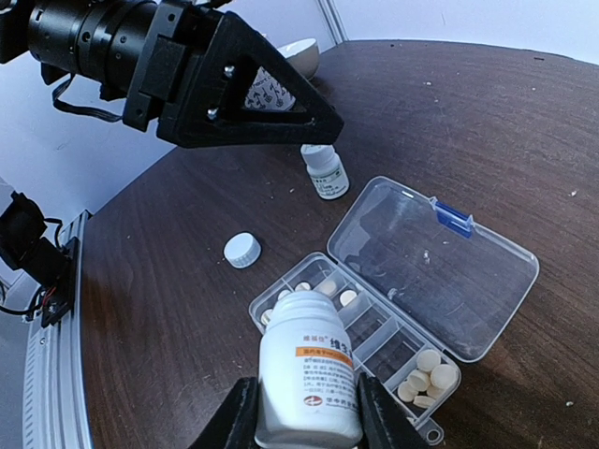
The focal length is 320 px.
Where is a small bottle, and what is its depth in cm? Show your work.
Pixel: (328, 173)
Edge pixels: (309, 176), (340, 163)
Size in pixels = sqrt((340 - 309)**2 + (176 - 163)**2) = 34 px
True size ~ 2.8 cm
Depth = focal length * true size / size in pixels = 320 * 2.8 / 34 = 26.4 cm
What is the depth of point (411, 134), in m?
0.304
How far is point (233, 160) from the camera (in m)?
0.415
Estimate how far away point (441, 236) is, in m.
0.207
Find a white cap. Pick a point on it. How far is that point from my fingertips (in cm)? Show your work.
Where the fingertips would meet: at (308, 392), depth ~ 9.2 cm
White cap: at (241, 250), depth ~ 25.9 cm
Forward = object depth - fingertip depth = 25.9 - 9.2 = 16.7 cm
Right of the fingertips ~ -5.3 cm
Down from the fingertips ~ -3.1 cm
Distance = sqrt(forward**2 + right**2 + down**2) = sqrt(16.7**2 + (-5.3)**2 + (-3.1)**2) = 17.8 cm
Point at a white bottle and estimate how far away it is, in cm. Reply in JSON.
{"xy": [309, 401], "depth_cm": 7.5}
